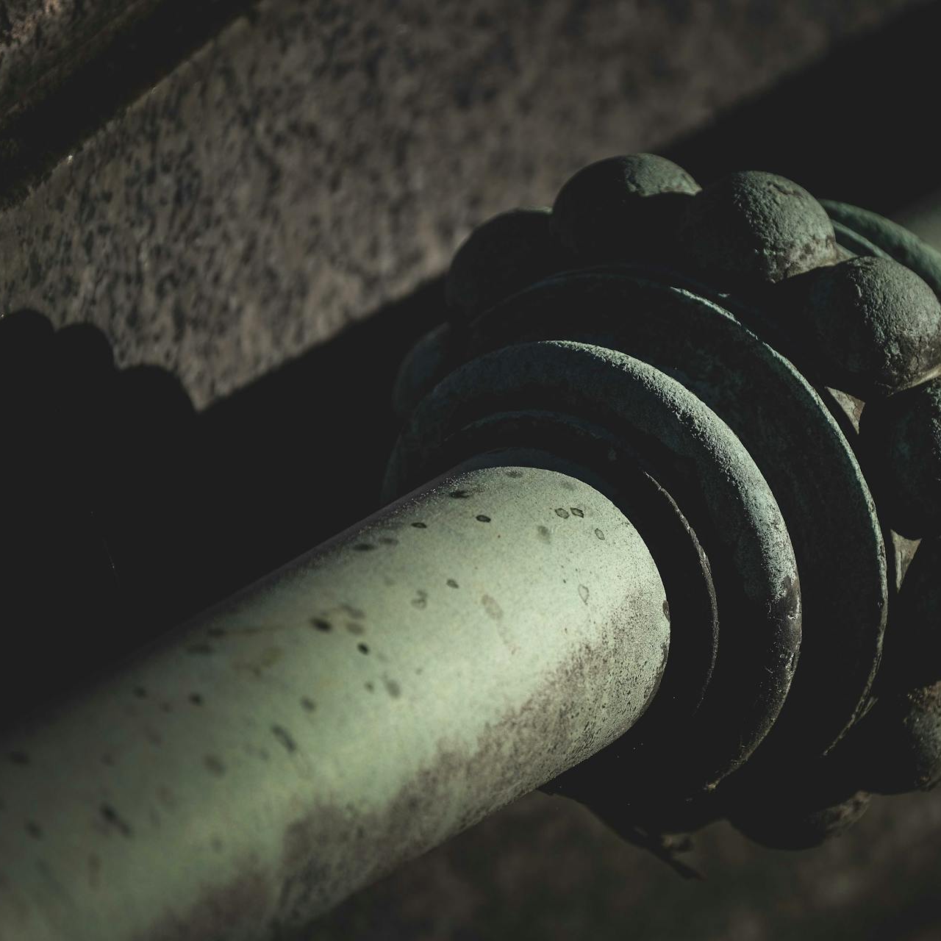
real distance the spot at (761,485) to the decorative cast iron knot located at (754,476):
2 millimetres
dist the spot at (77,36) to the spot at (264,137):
74 millimetres
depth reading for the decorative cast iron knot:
392 millimetres
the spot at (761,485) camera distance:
392 millimetres
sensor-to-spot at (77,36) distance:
456 millimetres
